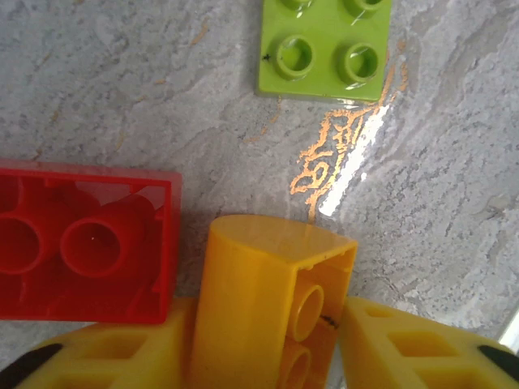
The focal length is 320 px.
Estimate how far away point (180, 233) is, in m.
0.09
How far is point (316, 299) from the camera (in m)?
0.07
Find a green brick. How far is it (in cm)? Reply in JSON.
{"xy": [323, 46], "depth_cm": 7.7}
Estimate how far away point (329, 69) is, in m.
0.08
